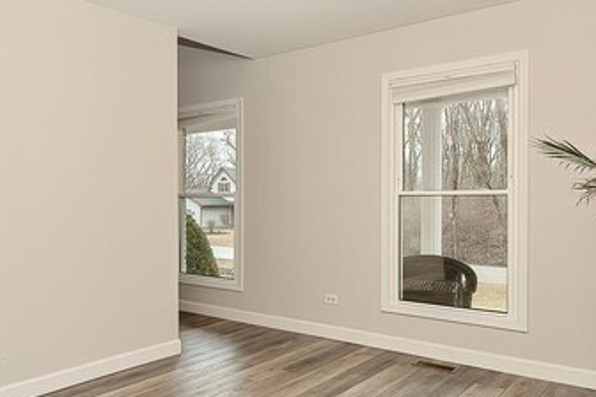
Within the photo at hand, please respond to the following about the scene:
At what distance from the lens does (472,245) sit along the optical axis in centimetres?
408

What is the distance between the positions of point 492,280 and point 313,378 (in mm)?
1451

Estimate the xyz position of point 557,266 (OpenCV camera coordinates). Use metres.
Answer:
(1.64, 0.44, 3.67)

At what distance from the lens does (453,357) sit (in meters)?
4.03

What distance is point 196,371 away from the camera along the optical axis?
3611 mm

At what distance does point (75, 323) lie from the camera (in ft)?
10.9

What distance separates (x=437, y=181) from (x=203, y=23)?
2092 millimetres

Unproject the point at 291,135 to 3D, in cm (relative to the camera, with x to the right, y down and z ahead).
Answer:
(-8, -55, 484)

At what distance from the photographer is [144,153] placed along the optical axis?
3.79 meters

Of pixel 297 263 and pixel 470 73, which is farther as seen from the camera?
pixel 297 263

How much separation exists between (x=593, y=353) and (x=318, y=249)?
6.77 ft

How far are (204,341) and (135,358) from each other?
2.69 feet

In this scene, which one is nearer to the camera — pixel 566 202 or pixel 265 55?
pixel 566 202

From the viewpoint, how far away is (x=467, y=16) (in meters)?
3.99

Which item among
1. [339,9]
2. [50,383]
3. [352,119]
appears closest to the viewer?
[50,383]

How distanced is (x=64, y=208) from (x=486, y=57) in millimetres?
2979

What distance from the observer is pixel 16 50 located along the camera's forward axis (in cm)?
302

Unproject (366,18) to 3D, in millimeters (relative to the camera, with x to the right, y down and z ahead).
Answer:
(467, -1285, 4029)

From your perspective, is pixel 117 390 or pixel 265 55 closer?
pixel 117 390

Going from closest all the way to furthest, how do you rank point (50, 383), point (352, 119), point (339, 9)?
point (50, 383) → point (339, 9) → point (352, 119)

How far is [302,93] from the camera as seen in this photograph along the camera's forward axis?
4.78 m

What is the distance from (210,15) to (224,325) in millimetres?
2760

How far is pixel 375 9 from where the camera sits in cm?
386
